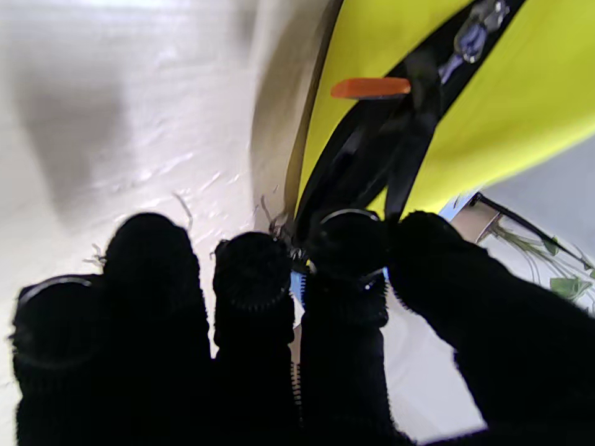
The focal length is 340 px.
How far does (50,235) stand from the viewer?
113 mm

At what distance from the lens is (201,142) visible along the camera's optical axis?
5.57 inches

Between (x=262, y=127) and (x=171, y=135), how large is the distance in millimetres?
49

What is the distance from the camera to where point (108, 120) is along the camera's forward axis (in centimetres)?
10.4

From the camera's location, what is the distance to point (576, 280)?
866 millimetres

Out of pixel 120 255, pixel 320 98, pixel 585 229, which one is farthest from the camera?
pixel 585 229

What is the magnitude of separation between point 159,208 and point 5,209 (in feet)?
0.187

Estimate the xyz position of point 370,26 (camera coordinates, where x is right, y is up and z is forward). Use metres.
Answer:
(0.031, 0.084, 0.147)

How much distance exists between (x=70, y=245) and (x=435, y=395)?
0.617 m

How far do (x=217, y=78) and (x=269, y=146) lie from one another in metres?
0.055

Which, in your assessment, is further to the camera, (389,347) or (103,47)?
(389,347)

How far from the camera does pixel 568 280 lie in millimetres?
868

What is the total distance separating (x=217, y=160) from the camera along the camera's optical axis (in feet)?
0.511

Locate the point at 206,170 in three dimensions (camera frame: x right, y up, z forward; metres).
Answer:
(-0.042, 0.024, 0.154)

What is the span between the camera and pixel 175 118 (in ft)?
0.407

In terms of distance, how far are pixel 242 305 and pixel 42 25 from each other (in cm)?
8.3

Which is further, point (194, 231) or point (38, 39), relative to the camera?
point (194, 231)

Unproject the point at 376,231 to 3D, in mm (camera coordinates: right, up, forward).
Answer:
(19, -2, 86)

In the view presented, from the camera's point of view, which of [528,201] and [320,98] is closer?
[320,98]

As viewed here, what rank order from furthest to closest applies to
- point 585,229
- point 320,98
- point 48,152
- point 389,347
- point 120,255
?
point 585,229 > point 389,347 > point 320,98 > point 48,152 > point 120,255

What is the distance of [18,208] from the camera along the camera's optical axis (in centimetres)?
9.9

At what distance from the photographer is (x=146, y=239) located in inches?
2.74
